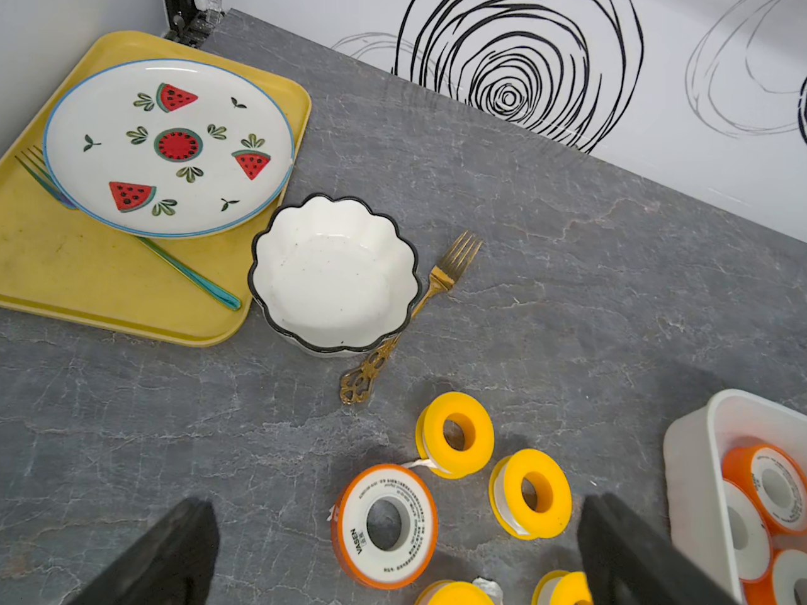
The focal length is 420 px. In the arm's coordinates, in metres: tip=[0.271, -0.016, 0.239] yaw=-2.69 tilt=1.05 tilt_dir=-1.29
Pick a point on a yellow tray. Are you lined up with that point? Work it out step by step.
Yellow tray: at (58, 272)
Where the gripper would land, going straight down: (301, 542)
Gap right in the image ≈ -0.206 m
Gap up in the image ≈ 0.167 m
Image right, in the arm's axes = (cos(yaw), sin(yaw)) = (cos(-2.69), sin(-2.69)) = (-0.900, -0.436)
Image up, in the arm's axes = (-sin(yaw), cos(yaw)) = (0.436, -0.900)
Move = gap right * image right + gap up * image up = -0.206 * (-0.900, -0.436) + 0.167 * (0.436, -0.900) = (0.258, -0.060) m
New position = tip + move = (0.271, -0.016) + (0.258, -0.060) = (0.529, -0.076) m
Distance to move = sqrt(0.258^2 + (-0.060)^2) = 0.265 m
Lined up (within 0.02 m)? 0.265 >= 0.02, so no
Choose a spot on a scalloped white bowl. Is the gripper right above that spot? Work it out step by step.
Scalloped white bowl: at (332, 278)
Where the gripper would land, going straight down: (301, 542)
Gap right in the image ≈ 0.004 m
Gap up in the image ≈ 0.190 m
Image right, in the arm's axes = (cos(yaw), sin(yaw)) = (cos(-2.69), sin(-2.69)) = (-0.900, -0.436)
Image up, in the arm's axes = (-sin(yaw), cos(yaw)) = (0.436, -0.900)
Move = gap right * image right + gap up * image up = 0.004 * (-0.900, -0.436) + 0.190 * (0.436, -0.900) = (0.079, -0.173) m
New position = tip + move = (0.271, -0.016) + (0.079, -0.173) = (0.350, -0.189) m
Distance to move = sqrt(0.079^2 + (-0.173)^2) = 0.190 m
Lined up (within 0.02 m)? 0.190 >= 0.02, so no
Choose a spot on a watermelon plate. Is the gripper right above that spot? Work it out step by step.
Watermelon plate: at (169, 148)
Where the gripper would land, going straight down: (301, 542)
Gap right in the image ≈ -0.158 m
Gap up in the image ≈ 0.299 m
Image right, in the arm's axes = (cos(yaw), sin(yaw)) = (cos(-2.69), sin(-2.69)) = (-0.900, -0.436)
Image up, in the arm's axes = (-sin(yaw), cos(yaw)) = (0.436, -0.900)
Move = gap right * image right + gap up * image up = -0.158 * (-0.900, -0.436) + 0.299 * (0.436, -0.900) = (0.273, -0.200) m
New position = tip + move = (0.271, -0.016) + (0.273, -0.200) = (0.544, -0.216) m
Distance to move = sqrt(0.273^2 + (-0.200)^2) = 0.338 m
Lined up (within 0.02 m)? 0.338 >= 0.02, so no
